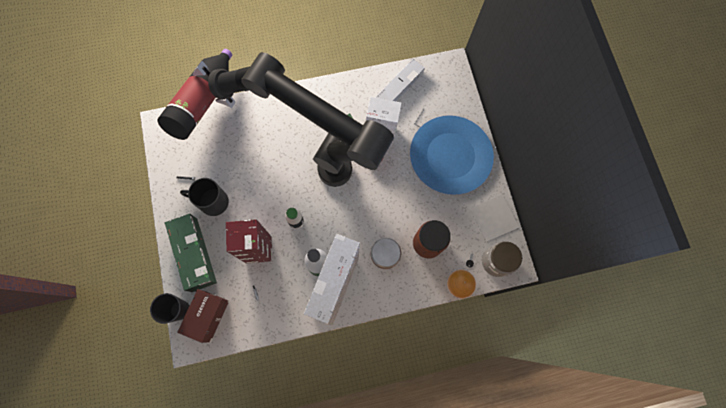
<question>From this vantage point, how far off is the bottle at (294, 218), in meters?</question>
<answer>1.30 m</answer>
<question>Does pixel (254, 68) appear closer to the camera than the plate at (451, 155) in this picture? Reply YES or NO.</question>
<answer>YES</answer>
<question>In this picture, how far from the camera is pixel (581, 116), in meters?</question>
<answer>1.00 m</answer>
<question>Which is further off, pixel (621, 170) or the box at (202, 316)?</question>
<answer>the box at (202, 316)</answer>
<question>Is pixel (200, 326) nearer the camera than pixel (395, 60) is? Reply YES or NO.</question>
<answer>YES</answer>
<question>I need to know if the can at (386, 253) is closer than 2.2 m to the camera. Reply YES or NO.</question>
<answer>YES</answer>
<question>Can you estimate how far pixel (581, 116) is from the plate at (451, 155), in meters?</question>
<answer>0.49 m</answer>
